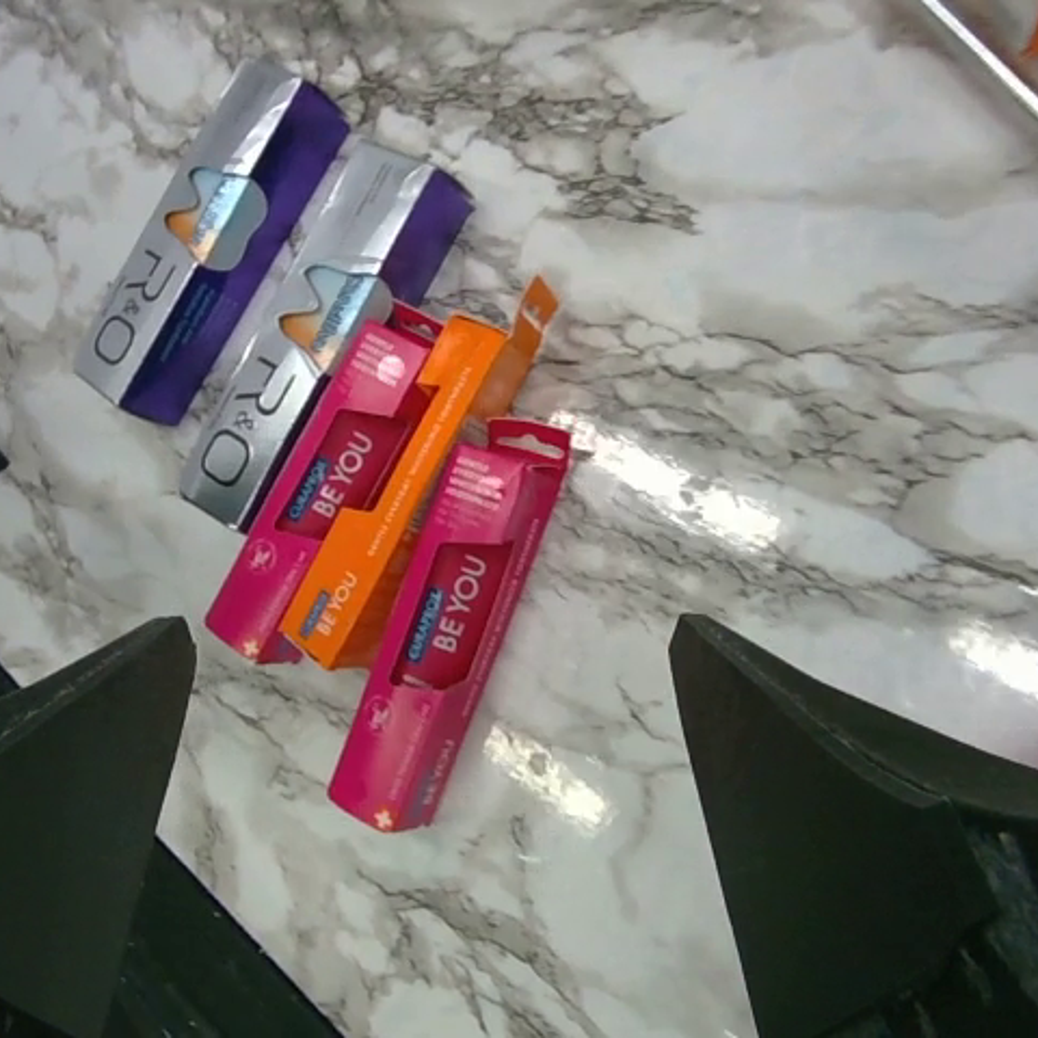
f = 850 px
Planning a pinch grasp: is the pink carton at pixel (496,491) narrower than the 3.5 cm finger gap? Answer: Nope.
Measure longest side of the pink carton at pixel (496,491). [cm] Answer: The real-world length of the pink carton at pixel (496,491) comes to approximately 17.6 cm.
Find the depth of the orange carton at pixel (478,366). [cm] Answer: The orange carton at pixel (478,366) appears at a camera distance of 34.7 cm.
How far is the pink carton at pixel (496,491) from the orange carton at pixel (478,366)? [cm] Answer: The direct distance between the pink carton at pixel (496,491) and the orange carton at pixel (478,366) works out to 5.2 cm.
